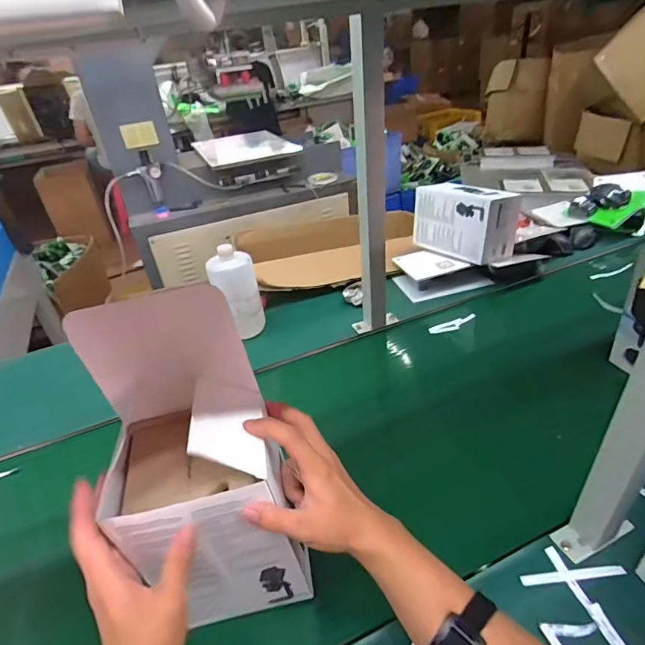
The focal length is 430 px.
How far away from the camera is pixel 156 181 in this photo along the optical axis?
1855 mm

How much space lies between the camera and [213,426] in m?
0.391

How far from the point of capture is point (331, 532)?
383mm

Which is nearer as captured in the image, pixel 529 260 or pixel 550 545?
pixel 550 545

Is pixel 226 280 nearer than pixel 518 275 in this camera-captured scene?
Yes

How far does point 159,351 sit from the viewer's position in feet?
1.321

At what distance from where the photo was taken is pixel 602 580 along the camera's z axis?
476 mm

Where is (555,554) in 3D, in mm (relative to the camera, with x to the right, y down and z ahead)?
(281, 280, 507)

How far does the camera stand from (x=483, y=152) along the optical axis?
245.5 centimetres

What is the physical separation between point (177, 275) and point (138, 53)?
85.3cm

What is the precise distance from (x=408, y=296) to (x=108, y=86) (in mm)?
1494

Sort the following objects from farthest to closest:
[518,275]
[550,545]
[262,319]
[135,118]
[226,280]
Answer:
[135,118], [518,275], [262,319], [226,280], [550,545]

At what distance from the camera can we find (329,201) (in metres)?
2.064

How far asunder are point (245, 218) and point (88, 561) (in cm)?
182.1

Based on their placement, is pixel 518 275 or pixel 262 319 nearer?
pixel 262 319

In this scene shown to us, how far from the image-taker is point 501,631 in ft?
1.187

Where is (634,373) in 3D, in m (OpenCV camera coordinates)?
(0.288, 0.047, 0.392)

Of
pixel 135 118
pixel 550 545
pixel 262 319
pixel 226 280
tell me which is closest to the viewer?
pixel 550 545

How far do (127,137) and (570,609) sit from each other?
6.628 feet

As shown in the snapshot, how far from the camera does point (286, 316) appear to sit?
103.6 cm

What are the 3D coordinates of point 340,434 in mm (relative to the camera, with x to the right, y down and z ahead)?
(50, 304, 1160)

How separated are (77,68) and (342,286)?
1.446m

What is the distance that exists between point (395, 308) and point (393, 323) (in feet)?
0.323
